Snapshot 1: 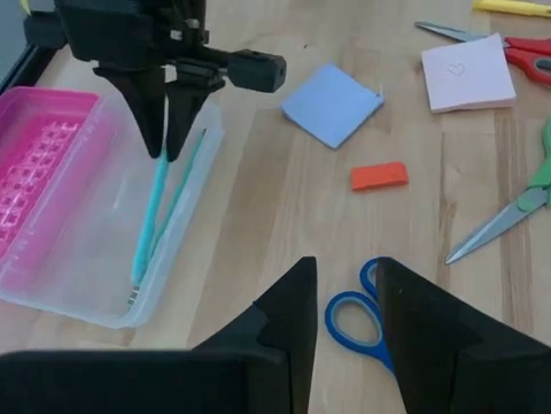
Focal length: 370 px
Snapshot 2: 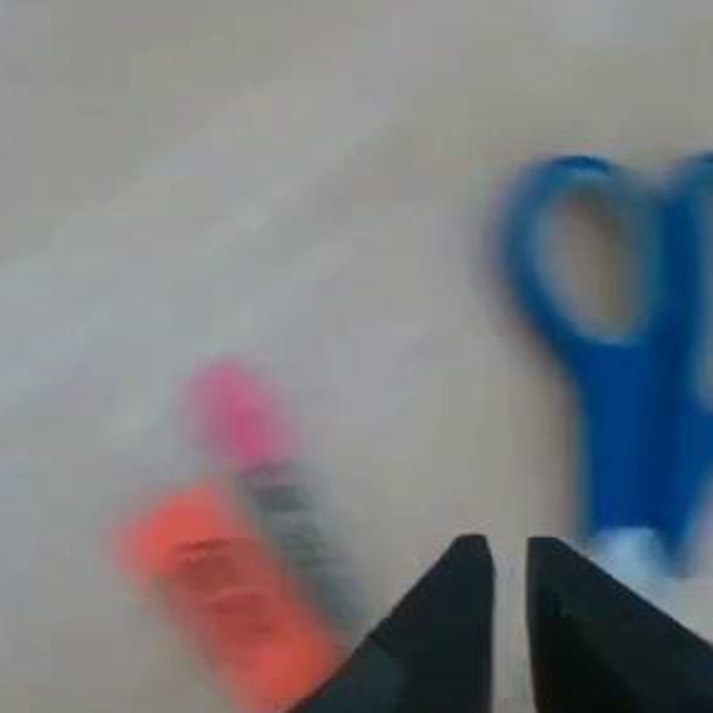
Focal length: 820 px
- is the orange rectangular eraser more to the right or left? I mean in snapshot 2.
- left
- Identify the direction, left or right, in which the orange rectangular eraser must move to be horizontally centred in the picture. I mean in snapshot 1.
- left
